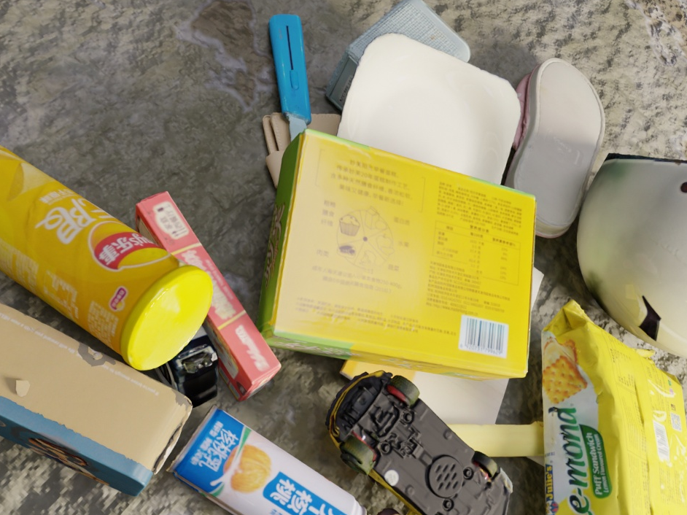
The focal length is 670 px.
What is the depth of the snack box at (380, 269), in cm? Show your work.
Edge pixels: (268, 235), (530, 276)
Physical span parallel to the image plane ~ 21.0 cm
Apparent span = sqrt((530 - 268)**2 + (276 - 235)**2) = 265 px
Distance from the camera = focal length * physical span / apparent span = 670 * 21.0 / 265 = 53.1 cm
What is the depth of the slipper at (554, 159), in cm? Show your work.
Edge pixels: (565, 60), (543, 237)
Physical span parallel to the image plane ~ 19.9 cm
Apparent span = sqrt((565 - 543)**2 + (237 - 60)**2) = 178 px
Distance from the camera = focal length * physical span / apparent span = 670 * 19.9 / 178 = 74.9 cm
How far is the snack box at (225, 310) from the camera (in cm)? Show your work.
Edge pixels: (144, 198), (261, 386)
Physical span parallel to the image plane ~ 16.3 cm
Apparent span = sqrt((261 - 144)**2 + (386 - 198)**2) = 221 px
Distance from the camera = focal length * physical span / apparent span = 670 * 16.3 / 221 = 49.4 cm
